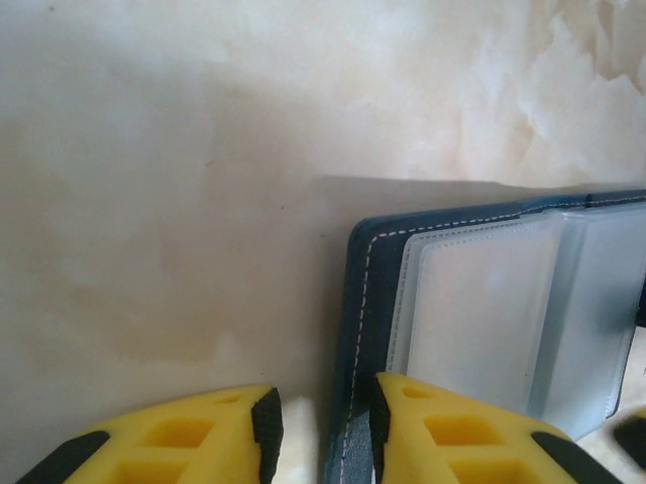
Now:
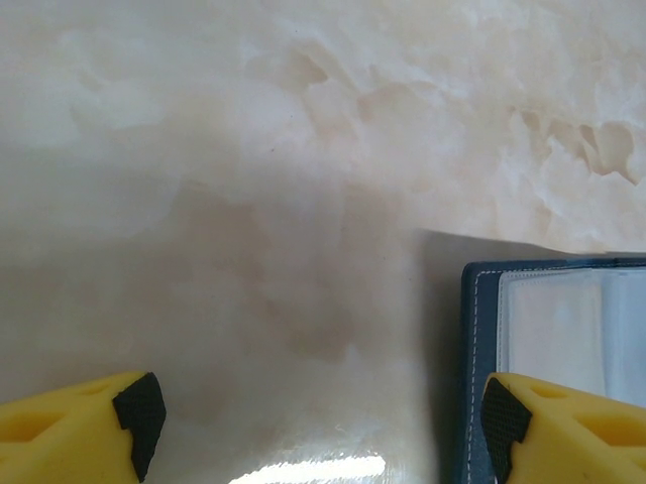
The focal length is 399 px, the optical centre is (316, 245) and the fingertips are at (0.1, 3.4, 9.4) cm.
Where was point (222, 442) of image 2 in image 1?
out of view
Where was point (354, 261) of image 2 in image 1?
[229, 216]
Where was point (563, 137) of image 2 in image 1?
[573, 18]
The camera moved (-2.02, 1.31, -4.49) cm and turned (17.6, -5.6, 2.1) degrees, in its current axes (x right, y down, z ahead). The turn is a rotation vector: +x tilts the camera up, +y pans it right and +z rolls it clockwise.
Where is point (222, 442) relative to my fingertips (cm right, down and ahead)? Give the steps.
Match in image 1: out of view, so can't triangulate
Depth ≈ 10.1 cm
Right of the camera = (x - centre x) · depth / focal length = (222 - 316) · 10.1 / 399 = -2.4 cm
Down from the camera = (y - centre y) · depth / focal length = (442 - 245) · 10.1 / 399 = 5.0 cm
From the fingertips = (right, down, depth) - fingertips = (-2.4, 5.0, 10.1) - (0.1, 3.4, 9.4) = (-2.5, 1.6, 0.7) cm
Would the fingertips close on that exact spot? maybe
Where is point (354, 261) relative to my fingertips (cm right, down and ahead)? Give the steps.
Match in image 1: (229, 216)
Lens distortion: small
Without the rotation = (229, 216) rotated by (-17.6, 5.6, -2.1) degrees = (269, 342)
Parallax in x = 269 - 354 = -85 px
Pixels from centre = 269 - 316 = -47 px
Depth = (focal length · move right - pixels from centre · move ahead) / parallax = (399 · (-2.02) - (-47) · (-4.49)) / (-85) = (-805.98 - 211.03) / (-85) = -1017.01 / (-85) = 12.0 cm
Right of the camera = (x - centre x) · depth / focal length = (354 - 316) · 12.0 / 399 = 1.1 cm
Down from the camera = (y - centre y) · depth / focal length = (261 - 245) · 12.0 / 399 = 0.5 cm
From the fingertips = (right, down, depth) - fingertips = (1.1, 0.5, 12.0) - (0.1, 3.4, 9.4) = (1.0, -2.9, 2.6) cm
Would the fingertips close on that exact spot? no
